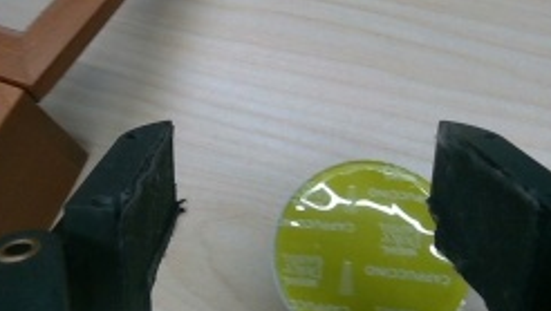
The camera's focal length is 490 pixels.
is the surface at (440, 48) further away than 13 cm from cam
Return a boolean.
true

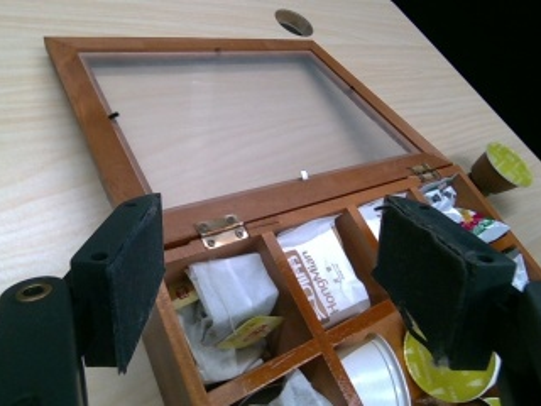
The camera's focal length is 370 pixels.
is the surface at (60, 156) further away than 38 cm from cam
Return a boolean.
false

